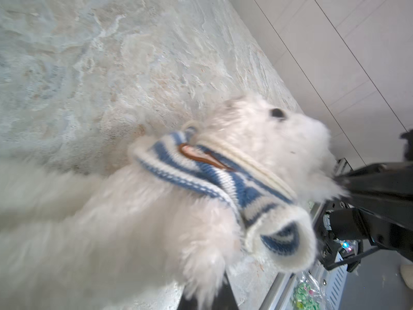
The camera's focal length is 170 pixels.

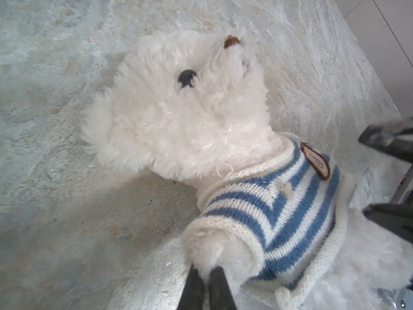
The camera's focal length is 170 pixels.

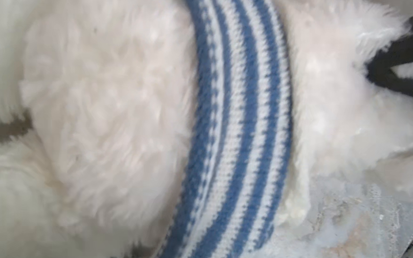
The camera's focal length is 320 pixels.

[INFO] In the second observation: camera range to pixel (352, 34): 482 millimetres
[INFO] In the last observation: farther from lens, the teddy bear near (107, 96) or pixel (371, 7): Pixel (371, 7)
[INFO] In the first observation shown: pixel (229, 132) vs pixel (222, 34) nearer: Pixel (229, 132)
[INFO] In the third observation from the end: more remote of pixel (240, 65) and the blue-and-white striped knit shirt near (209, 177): Pixel (240, 65)
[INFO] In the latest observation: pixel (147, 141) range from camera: 104 millimetres
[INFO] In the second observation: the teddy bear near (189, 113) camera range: 111 millimetres
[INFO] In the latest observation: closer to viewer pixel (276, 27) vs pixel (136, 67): Pixel (136, 67)
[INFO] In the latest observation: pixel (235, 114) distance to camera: 111 millimetres
